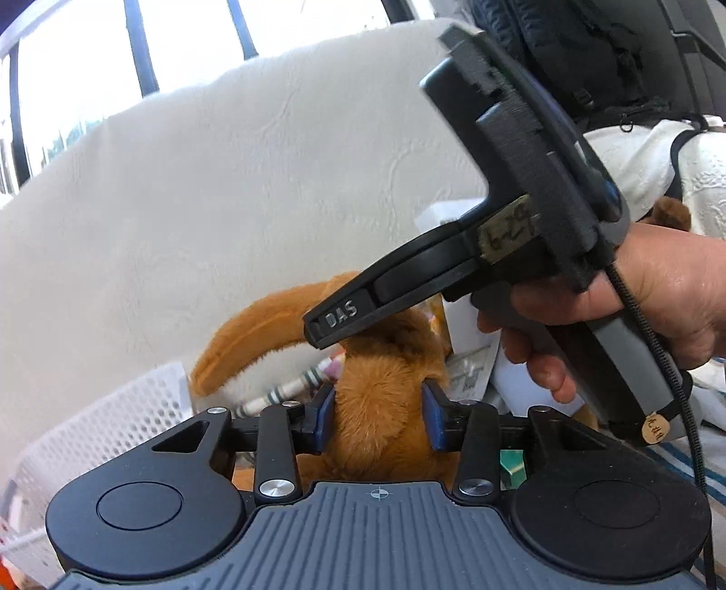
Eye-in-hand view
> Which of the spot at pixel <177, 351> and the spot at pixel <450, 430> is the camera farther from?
My answer is the spot at pixel <177, 351>.
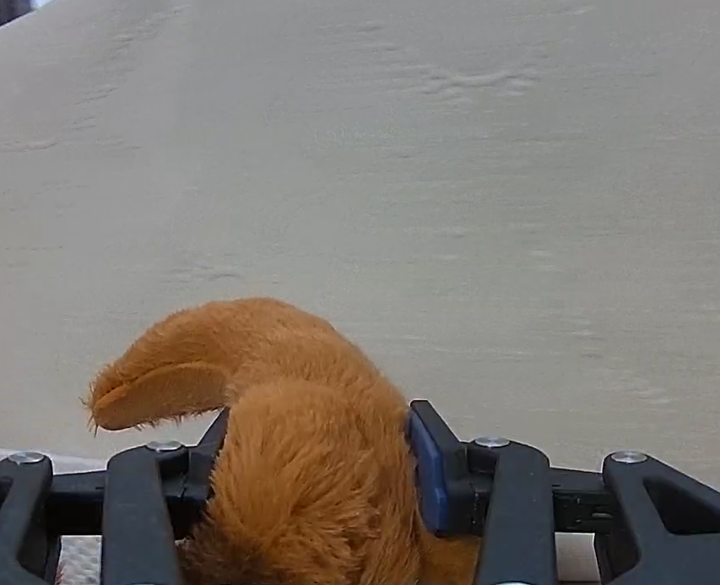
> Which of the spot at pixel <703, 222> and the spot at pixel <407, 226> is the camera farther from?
My answer is the spot at pixel <407, 226>.
